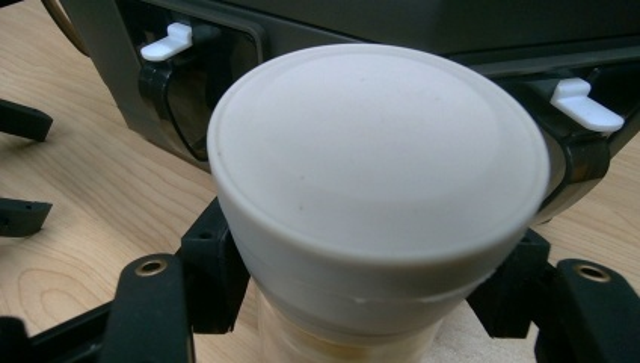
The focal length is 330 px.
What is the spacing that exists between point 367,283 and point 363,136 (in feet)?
0.09

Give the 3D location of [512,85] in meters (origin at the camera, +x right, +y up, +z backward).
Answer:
(0.054, 0.027, -0.092)

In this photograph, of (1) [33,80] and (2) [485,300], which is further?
(1) [33,80]

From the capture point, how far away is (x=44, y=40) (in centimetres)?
33.1

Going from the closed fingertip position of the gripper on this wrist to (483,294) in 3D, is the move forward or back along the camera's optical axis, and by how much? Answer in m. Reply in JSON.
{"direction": "back", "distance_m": 0.036}

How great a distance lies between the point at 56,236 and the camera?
0.18 metres

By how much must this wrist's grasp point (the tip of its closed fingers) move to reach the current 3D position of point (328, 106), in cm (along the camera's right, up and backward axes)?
(-0.7, 2.1, 4.7)

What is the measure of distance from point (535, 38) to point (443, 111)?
2.20 inches

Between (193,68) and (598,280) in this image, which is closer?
(598,280)

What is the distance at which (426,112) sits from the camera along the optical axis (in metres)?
0.07

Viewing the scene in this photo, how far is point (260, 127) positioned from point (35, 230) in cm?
18.5

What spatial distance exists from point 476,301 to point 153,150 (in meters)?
0.21

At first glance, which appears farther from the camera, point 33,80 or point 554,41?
point 33,80

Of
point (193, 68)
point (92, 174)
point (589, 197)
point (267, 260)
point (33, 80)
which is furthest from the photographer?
point (33, 80)

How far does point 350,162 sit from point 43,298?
0.18 meters

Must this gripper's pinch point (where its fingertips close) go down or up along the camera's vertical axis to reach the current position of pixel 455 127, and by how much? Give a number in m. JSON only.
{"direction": "up", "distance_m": 0.017}

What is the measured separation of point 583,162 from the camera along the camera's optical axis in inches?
3.79

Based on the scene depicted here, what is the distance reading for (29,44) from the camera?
0.33 m

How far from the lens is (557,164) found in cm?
10.0

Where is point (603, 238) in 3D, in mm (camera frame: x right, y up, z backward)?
(142, -28, -163)

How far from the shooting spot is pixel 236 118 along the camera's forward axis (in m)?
0.06

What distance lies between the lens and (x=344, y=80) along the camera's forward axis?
7.1 cm

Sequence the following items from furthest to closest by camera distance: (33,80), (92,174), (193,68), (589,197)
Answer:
(33,80) → (92,174) → (589,197) → (193,68)

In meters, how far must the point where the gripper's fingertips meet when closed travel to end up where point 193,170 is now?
0.13

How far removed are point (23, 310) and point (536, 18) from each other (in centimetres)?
23.4

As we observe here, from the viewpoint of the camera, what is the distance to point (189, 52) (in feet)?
0.43

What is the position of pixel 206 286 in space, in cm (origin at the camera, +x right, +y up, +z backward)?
(-2.5, -2.3, -7.2)
